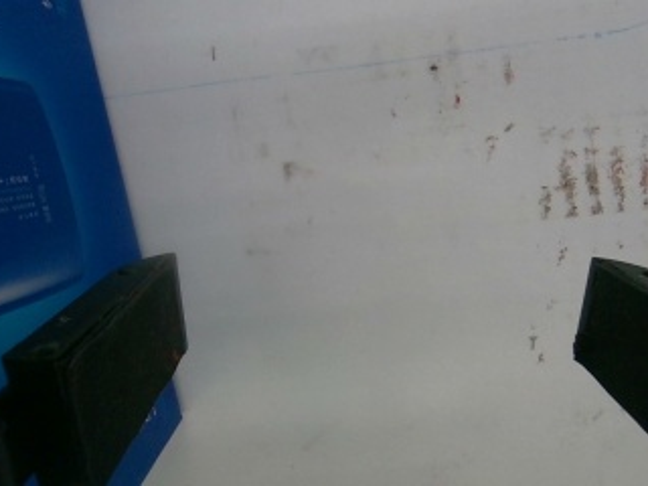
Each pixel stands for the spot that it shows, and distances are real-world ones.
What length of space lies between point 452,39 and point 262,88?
0.084m

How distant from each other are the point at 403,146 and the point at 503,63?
5.4 centimetres

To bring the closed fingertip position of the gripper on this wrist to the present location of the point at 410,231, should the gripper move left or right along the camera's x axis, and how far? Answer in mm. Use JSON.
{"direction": "right", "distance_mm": 27}

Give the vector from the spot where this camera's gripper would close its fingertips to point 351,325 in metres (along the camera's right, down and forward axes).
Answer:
(0.001, 0.033, 0.102)

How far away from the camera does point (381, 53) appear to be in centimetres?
18.7

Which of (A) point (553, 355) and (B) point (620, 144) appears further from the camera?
(A) point (553, 355)

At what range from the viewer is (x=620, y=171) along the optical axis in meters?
0.194

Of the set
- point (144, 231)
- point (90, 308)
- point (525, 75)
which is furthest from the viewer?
point (144, 231)

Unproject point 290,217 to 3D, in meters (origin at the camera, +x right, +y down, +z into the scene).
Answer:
(-0.015, -0.012, 0.204)

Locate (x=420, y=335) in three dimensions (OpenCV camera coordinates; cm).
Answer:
(4.7, 4.5, 21.4)

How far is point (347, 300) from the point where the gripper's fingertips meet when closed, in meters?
0.102

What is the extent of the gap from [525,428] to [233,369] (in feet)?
0.503

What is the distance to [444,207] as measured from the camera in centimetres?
20.0

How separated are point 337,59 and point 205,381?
6.59 inches

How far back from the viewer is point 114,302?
7.5 cm

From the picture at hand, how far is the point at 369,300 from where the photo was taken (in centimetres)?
21.1

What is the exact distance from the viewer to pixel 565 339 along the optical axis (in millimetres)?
212

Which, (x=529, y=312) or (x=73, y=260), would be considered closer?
(x=73, y=260)

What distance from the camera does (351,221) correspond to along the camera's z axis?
8.01 inches

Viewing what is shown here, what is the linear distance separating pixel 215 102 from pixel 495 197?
133mm

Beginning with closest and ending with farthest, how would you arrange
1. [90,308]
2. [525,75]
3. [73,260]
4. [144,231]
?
[90,308] < [73,260] < [525,75] < [144,231]

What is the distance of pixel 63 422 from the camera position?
0.200ft

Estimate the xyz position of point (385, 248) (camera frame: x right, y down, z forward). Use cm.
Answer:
(2.9, 0.2, 20.6)

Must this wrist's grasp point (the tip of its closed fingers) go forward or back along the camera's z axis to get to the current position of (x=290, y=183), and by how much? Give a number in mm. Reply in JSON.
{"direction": "forward", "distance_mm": 88}

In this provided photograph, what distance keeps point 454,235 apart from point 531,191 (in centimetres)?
4.0

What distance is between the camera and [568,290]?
0.207 metres
